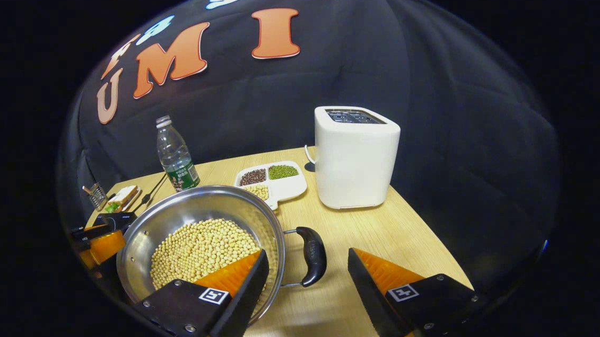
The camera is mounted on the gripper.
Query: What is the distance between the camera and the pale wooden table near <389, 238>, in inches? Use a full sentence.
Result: The pale wooden table near <389, 238> lies at roughly 7.8 in from the camera.
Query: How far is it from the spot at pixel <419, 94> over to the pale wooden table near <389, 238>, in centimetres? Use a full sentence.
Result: A string stretched from the spot at pixel <419, 94> to the pale wooden table near <389, 238> would measure 57.7 cm.
